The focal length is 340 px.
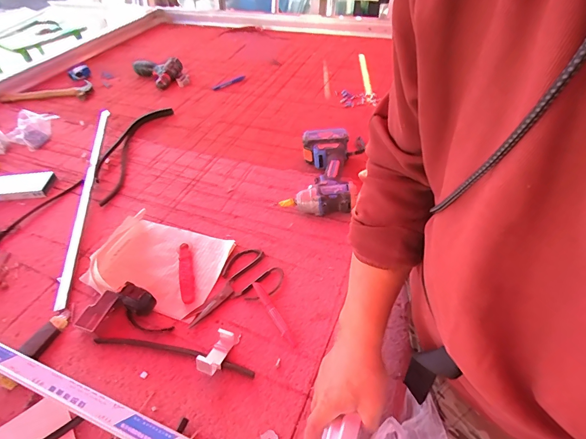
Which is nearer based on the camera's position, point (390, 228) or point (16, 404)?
point (390, 228)

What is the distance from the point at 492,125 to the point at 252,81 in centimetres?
121.6

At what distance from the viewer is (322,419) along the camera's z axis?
397mm

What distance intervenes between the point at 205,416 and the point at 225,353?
9.3cm

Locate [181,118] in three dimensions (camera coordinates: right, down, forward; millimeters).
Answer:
(-379, -342, 1149)

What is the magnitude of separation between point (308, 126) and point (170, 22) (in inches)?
63.35

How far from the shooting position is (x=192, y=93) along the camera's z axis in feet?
4.180

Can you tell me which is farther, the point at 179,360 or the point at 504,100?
the point at 179,360

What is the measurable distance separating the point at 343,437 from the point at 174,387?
0.285m

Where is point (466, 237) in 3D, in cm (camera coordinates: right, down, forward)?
(11.5, 1.2, 22.5)

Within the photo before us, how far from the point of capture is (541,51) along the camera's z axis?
0.173m

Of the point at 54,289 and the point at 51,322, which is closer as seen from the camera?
the point at 51,322

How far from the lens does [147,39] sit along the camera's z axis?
1801mm

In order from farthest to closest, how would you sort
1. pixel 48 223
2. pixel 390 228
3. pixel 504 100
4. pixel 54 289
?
pixel 48 223 → pixel 54 289 → pixel 390 228 → pixel 504 100

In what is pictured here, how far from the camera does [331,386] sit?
390 mm

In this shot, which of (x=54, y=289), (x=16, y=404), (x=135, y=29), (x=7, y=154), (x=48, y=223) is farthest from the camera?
(x=135, y=29)

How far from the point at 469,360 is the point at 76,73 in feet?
5.911

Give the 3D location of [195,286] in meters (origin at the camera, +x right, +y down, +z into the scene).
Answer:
(-0.188, 0.129, 0.654)

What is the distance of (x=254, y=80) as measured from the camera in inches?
50.78

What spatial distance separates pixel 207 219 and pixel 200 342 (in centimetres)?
30.3

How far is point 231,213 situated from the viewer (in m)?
0.804

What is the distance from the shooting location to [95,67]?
1.593m

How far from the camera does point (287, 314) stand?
0.602 m
